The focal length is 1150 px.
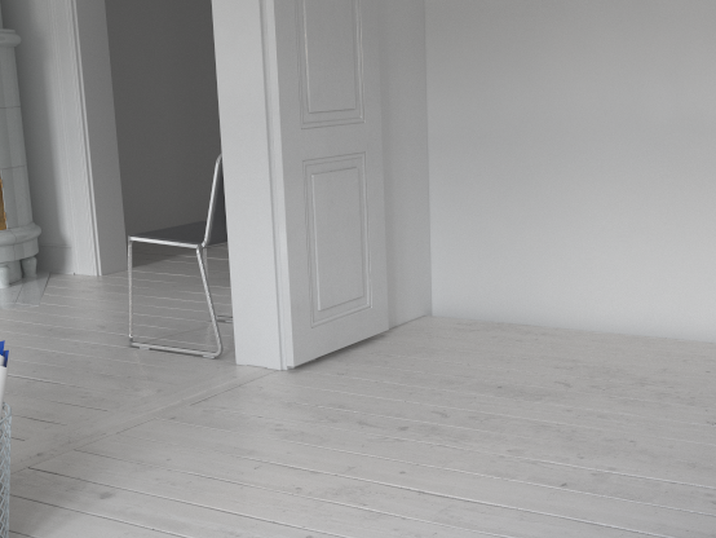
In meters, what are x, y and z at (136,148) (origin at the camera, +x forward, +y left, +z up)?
(7.87, 1.49, 0.81)

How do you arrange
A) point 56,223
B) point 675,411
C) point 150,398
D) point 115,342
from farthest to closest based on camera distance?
point 56,223 > point 115,342 > point 150,398 > point 675,411

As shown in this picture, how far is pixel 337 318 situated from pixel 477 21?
1417 millimetres

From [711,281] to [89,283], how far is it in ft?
11.1

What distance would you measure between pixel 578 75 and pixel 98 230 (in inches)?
120

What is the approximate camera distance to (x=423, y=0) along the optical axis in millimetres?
4991

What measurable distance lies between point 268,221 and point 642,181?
152cm

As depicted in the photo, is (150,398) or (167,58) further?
(167,58)

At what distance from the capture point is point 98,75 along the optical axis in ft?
21.2

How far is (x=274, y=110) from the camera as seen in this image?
410cm

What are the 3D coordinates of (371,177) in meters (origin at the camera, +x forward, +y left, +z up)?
(4.61, -0.06, 0.36)

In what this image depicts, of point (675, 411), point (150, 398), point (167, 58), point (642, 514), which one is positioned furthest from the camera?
point (167, 58)

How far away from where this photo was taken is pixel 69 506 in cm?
301

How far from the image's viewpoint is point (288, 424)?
3632 millimetres

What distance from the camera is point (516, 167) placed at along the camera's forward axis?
488 cm

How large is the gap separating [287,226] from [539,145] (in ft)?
4.10

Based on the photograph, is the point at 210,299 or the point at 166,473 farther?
the point at 210,299

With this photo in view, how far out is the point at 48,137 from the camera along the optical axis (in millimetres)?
6550

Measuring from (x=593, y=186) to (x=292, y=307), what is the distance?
1.38 m

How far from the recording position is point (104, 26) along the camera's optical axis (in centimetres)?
647

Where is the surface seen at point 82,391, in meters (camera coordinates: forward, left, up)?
(4.13, 0.99, -0.44)

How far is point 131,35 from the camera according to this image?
7.77 m

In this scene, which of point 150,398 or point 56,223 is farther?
point 56,223
